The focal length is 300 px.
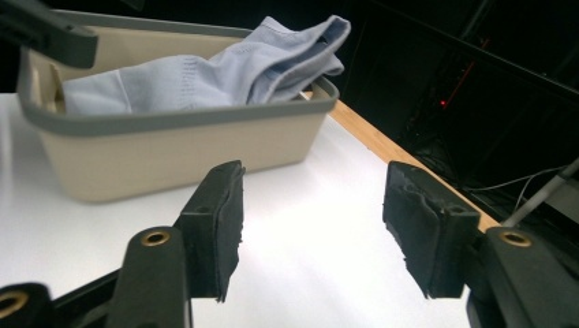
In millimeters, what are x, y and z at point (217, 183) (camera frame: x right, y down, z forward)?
(-20, 5, 82)

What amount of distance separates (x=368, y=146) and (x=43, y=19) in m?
0.403

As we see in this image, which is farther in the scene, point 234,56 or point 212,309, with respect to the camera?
point 234,56

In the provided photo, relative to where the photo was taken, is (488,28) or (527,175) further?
(488,28)

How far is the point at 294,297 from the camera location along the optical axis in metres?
0.222

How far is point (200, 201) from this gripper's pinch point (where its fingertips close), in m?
0.050

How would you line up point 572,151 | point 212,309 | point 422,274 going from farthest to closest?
1. point 572,151
2. point 212,309
3. point 422,274

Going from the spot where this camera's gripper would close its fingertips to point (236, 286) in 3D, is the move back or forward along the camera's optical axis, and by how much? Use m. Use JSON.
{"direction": "forward", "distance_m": 0.104}

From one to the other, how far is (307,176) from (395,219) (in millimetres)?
247

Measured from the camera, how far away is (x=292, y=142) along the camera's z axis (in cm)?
31.7

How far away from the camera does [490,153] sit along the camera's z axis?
1.435 metres

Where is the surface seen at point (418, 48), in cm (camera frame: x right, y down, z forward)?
(56.5, -50.3, 128.7)

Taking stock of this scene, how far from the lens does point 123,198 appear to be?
24.9 centimetres

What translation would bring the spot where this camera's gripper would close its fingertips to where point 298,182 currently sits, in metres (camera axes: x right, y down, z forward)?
(0.002, 0.014, 0.214)

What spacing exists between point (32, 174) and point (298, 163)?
0.813ft

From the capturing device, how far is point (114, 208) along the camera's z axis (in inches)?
9.40

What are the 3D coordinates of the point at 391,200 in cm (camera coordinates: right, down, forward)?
(3.2, 1.1, 9.3)

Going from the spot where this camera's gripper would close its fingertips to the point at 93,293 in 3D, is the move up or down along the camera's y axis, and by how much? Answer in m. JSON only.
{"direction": "down", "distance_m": 0.020}

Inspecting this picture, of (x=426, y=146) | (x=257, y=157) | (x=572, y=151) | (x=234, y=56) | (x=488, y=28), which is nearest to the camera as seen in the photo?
(x=257, y=157)

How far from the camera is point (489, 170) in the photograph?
1.499m

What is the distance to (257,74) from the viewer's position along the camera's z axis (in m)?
0.304

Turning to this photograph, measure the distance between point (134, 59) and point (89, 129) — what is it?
197 millimetres

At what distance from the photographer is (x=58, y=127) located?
0.594 ft

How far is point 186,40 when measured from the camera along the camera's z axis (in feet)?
1.212

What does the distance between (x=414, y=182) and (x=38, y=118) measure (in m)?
0.213

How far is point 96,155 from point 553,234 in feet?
6.797

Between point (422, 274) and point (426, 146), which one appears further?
point (426, 146)
